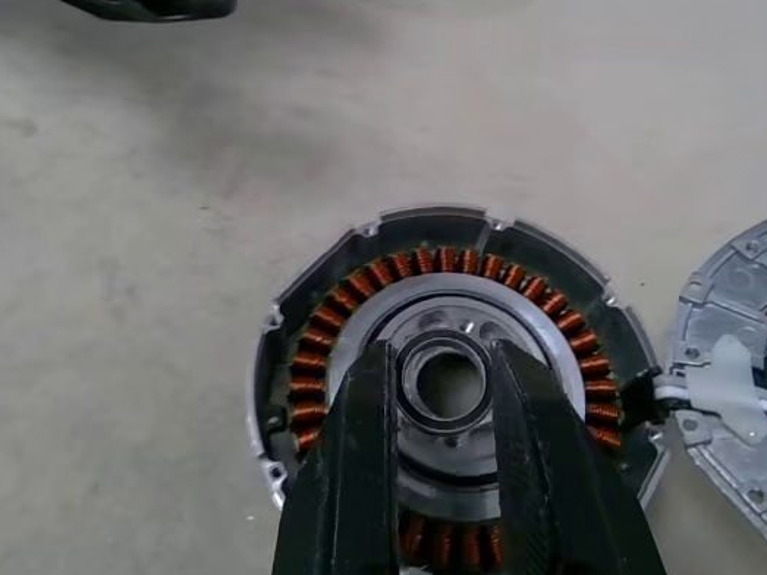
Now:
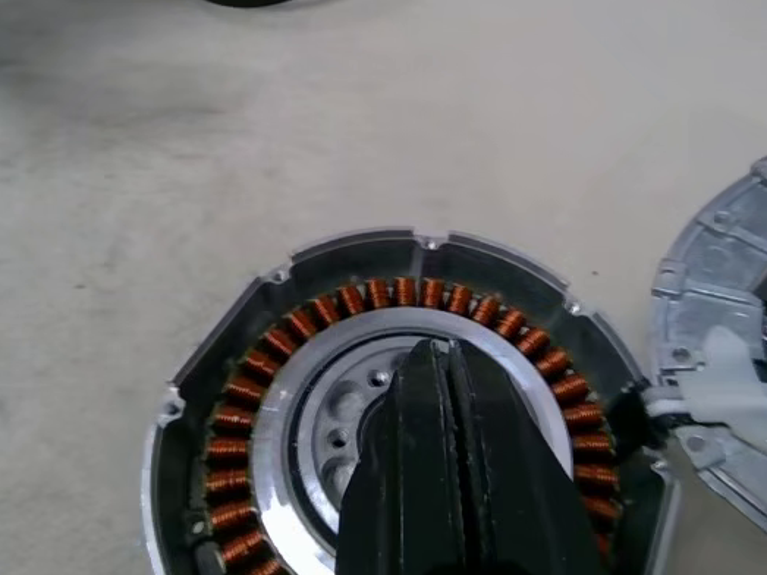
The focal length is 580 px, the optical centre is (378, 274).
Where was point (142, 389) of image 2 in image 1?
[244, 301]
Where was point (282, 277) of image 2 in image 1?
[370, 232]
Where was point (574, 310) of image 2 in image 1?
[609, 302]
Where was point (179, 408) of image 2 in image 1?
[278, 322]
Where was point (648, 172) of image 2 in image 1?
[707, 198]
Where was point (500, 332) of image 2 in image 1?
[544, 308]
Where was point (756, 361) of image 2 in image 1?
[754, 368]
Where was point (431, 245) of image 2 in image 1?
[498, 227]
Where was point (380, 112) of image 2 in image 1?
[474, 103]
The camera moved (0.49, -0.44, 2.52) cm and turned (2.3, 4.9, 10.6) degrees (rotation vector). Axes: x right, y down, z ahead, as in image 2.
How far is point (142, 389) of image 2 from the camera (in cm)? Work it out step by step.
In image 1: (244, 301)
Lens distortion: small
With the camera's turn undone = (244, 301) rotated by (-2.3, -4.9, -10.6) degrees = (200, 355)
Disparity in x = 200 − 142 = 58 px
Pixels from centre = 200 − 378 = -178 px
Depth = (focal length × move right − pixels from centre × move ahead) / disparity = (580 × 0.49 − (-178) × 2.52) / 58 = (284.2 − (-448.56)) / 58 = 732.76 / 58 = 12.6 cm
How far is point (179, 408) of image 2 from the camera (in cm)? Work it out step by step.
In image 1: (278, 322)
Lens distortion: small
With the camera's turn undone = (278, 322) rotated by (-2.3, -4.9, -10.6) degrees = (239, 369)
Disparity in x = 239 − 179 = 60 px
Pixels from centre = 239 − 378 = -139 px
Depth = (focal length × move right − pixels from centre × move ahead) / disparity = (580 × 0.49 − (-139) × 2.52) / 60 = (284.2 − (-350.28)) / 60 = 634.48 / 60 = 10.6 cm
